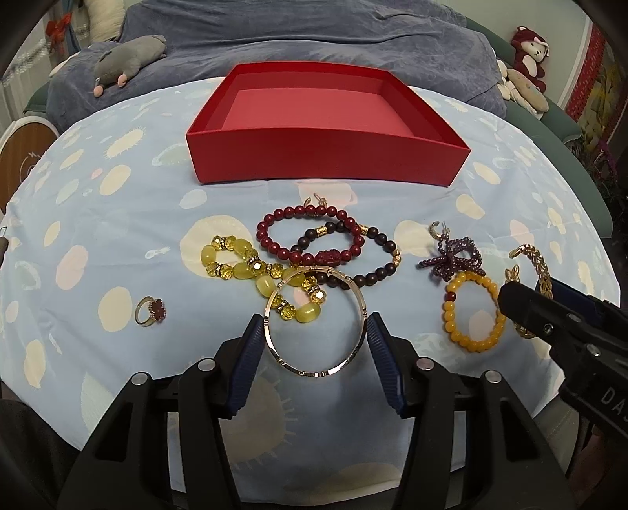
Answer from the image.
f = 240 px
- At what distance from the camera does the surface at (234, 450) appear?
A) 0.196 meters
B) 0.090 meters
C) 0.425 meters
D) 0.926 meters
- B
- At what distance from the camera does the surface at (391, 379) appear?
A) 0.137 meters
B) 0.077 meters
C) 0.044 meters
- B
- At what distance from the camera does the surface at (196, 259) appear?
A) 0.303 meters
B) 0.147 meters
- B
